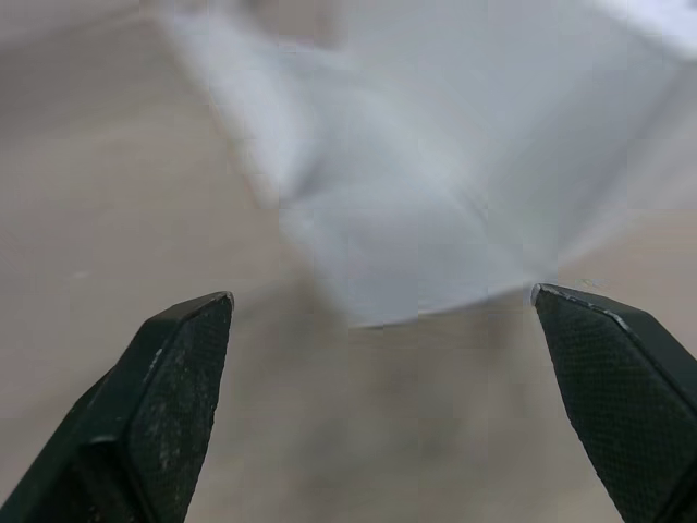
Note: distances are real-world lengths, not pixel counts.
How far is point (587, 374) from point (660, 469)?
0.020m

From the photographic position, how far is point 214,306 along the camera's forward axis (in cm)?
8.9

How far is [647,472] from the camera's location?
0.064 metres

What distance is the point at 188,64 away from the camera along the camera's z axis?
0.741 feet

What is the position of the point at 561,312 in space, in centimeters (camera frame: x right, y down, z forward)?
(4.5, 1.0, 9.0)

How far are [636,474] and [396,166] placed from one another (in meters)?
0.145

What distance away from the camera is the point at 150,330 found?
71 mm

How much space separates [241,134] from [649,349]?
0.592ft

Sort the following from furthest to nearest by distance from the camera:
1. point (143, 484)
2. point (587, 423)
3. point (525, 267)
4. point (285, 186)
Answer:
1. point (285, 186)
2. point (525, 267)
3. point (587, 423)
4. point (143, 484)

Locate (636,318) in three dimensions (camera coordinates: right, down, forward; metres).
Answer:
(0.049, 0.010, 0.072)

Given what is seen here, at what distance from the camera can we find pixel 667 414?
59mm

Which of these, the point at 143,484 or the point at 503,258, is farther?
the point at 503,258

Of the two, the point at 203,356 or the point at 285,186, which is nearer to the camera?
the point at 203,356

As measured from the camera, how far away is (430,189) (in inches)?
7.11

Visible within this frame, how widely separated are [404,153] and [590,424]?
140 millimetres

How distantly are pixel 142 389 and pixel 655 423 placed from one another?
0.243 ft

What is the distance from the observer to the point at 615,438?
70 millimetres

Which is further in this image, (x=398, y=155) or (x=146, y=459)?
(x=398, y=155)

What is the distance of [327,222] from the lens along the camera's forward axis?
0.566ft

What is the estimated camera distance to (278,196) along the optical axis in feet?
0.591

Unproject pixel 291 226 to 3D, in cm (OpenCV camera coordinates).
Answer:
(-2.3, -1.5, 17.2)

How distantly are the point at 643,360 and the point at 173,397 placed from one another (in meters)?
0.073

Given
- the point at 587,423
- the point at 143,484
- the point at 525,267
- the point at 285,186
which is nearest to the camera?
the point at 143,484
